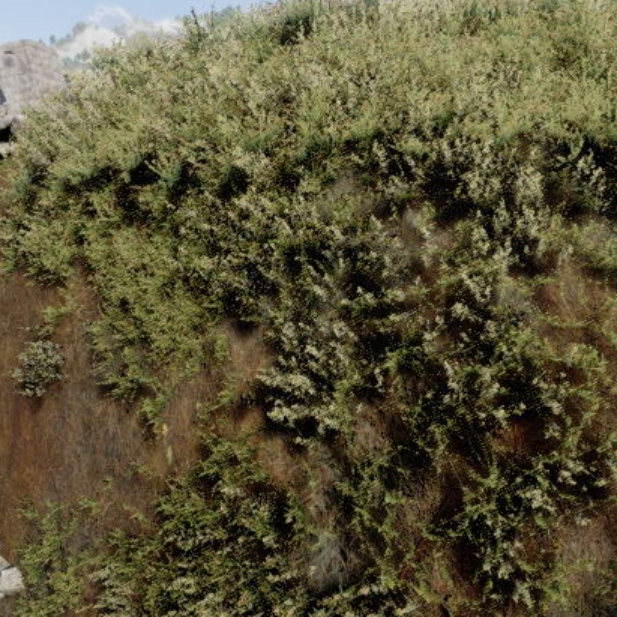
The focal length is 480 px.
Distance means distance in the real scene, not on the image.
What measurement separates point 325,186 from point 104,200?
1.29 m

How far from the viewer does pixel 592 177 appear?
1744 mm

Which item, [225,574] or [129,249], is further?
[129,249]

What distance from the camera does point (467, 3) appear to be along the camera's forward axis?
8.52ft

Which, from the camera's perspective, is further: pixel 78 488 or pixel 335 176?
pixel 78 488

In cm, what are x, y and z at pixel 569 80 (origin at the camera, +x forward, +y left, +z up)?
(191, -104, 90)

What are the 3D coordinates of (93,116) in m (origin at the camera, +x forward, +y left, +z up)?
(2.92, 1.23, 1.10)

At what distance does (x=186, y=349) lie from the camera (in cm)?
232

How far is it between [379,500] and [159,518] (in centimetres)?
101

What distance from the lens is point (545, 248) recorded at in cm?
183

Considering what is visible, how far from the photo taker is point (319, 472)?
187 centimetres

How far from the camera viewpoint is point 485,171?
77.2 inches

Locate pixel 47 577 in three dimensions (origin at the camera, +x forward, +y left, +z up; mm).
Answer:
(2610, 1418, -1468)

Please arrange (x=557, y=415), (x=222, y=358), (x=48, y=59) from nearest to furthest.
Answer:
(x=557, y=415) < (x=222, y=358) < (x=48, y=59)

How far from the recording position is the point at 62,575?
2.45 m

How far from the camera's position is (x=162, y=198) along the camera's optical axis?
2.58 m

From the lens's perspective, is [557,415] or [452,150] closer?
[557,415]

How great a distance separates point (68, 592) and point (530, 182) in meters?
2.94

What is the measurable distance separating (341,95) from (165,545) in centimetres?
212

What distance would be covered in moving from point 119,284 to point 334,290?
4.40 feet

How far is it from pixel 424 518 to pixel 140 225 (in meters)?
2.09

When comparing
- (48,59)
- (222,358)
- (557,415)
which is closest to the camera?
(557,415)

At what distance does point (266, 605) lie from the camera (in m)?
1.77
